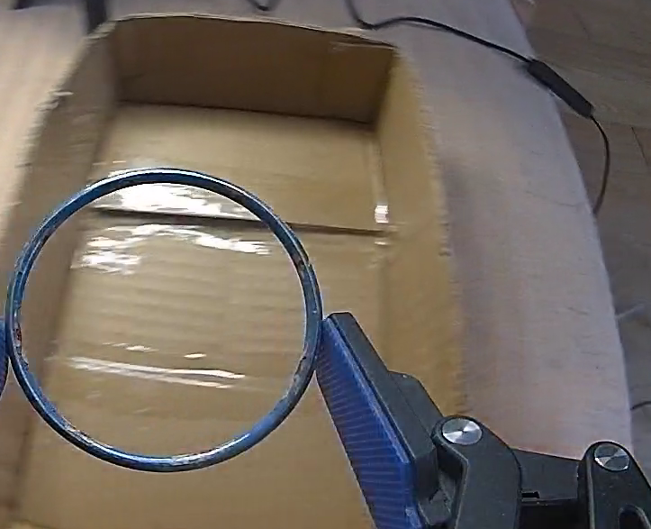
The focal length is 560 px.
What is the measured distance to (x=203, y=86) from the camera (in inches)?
11.74

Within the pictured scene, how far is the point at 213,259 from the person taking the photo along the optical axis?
0.269 meters

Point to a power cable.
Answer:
(444,22)

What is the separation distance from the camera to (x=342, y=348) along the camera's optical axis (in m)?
0.112

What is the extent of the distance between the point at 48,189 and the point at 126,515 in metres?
0.151

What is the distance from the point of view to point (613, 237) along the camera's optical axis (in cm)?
77.6

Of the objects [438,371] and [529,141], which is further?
[529,141]

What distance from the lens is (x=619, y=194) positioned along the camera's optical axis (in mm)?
819

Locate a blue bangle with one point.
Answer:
[30, 346]

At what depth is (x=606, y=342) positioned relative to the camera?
1.010 ft

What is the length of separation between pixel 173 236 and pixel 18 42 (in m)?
0.203

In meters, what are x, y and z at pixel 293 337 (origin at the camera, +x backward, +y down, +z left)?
(-0.259, 0.034, 0.014)

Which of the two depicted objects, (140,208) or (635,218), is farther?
(635,218)

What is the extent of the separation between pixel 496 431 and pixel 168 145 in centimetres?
23.4

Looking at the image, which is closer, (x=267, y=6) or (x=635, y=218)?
(x=267, y=6)

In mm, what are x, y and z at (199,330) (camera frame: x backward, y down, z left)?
(-251, 31, 57)

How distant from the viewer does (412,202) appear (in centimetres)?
26.4

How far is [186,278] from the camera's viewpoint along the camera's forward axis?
26.2 cm

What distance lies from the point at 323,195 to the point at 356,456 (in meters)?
0.209
